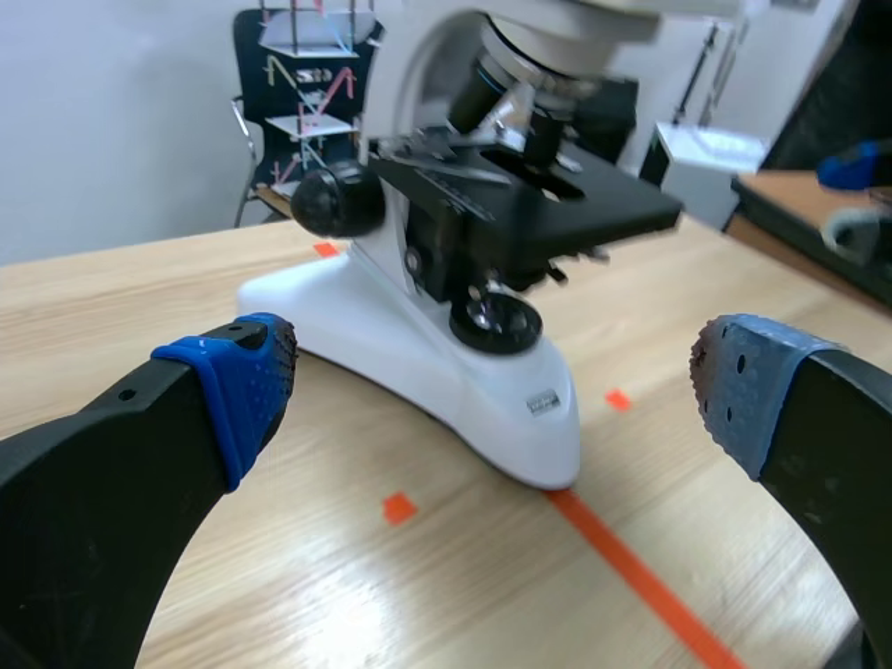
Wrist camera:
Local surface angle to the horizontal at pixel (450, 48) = 52 deg
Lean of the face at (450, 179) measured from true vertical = 88 deg
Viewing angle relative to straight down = 53 deg
